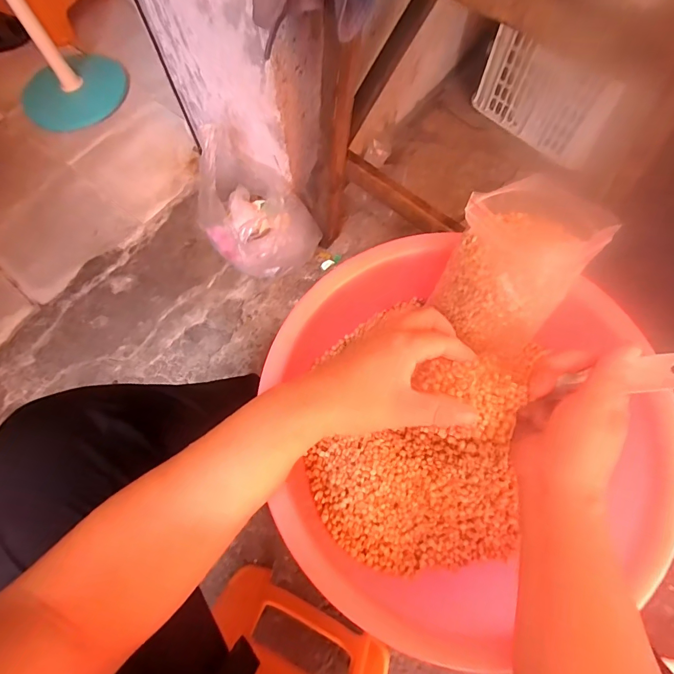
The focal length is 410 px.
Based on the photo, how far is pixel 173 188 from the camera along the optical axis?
98.6 centimetres

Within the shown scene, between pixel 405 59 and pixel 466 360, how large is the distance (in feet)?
2.925

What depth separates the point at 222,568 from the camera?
74.9 centimetres

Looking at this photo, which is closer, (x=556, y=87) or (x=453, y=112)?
(x=556, y=87)

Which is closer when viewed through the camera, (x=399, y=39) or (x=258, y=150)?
(x=399, y=39)

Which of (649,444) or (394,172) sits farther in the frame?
(394,172)

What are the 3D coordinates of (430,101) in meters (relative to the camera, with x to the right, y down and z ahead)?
(0.256, -0.645, 1.110)

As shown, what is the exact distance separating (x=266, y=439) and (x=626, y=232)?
1114mm

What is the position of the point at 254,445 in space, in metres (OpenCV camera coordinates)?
(-0.054, 0.071, 0.265)

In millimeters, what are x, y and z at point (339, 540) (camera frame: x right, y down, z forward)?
(2, 167, 332)

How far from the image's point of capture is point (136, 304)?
889 mm

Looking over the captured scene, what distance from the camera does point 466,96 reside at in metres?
1.152

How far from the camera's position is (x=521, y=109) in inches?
40.75

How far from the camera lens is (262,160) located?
83.9 cm

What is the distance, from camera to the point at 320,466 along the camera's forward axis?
1.183ft

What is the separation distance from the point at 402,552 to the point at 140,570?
0.681 ft

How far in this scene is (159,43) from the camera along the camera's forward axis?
2.398 feet

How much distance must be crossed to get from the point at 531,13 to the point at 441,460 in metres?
0.365

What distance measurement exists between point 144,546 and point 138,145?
1.060 metres

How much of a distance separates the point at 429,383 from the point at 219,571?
655mm

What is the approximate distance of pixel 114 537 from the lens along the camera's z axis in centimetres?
25.2

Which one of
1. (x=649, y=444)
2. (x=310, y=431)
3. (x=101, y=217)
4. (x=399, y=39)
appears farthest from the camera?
(x=101, y=217)

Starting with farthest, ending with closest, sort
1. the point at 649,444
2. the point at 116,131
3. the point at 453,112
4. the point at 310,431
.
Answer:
1. the point at 453,112
2. the point at 116,131
3. the point at 649,444
4. the point at 310,431
